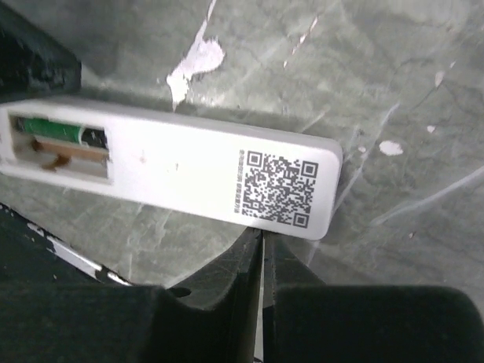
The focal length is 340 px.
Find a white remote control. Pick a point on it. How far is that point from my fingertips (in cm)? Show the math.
Where the fingertips would meet: at (263, 229), depth ≈ 14.9 cm
White remote control: at (243, 174), depth ≈ 12.4 cm
Forward = object depth - fingertip depth = 12.4 - 14.9 = -2.5 cm
Right of the fingertips ≈ -0.6 cm
Down from the fingertips ≈ -2.3 cm
Total distance = √(forward² + right² + down²) = √((-2.5)² + (-0.6)² + (-2.3)²) = 3.4 cm
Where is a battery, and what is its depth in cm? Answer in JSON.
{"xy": [86, 137], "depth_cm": 13.4}
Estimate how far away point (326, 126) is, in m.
0.13
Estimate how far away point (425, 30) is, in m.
0.11
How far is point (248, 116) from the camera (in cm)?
13.7
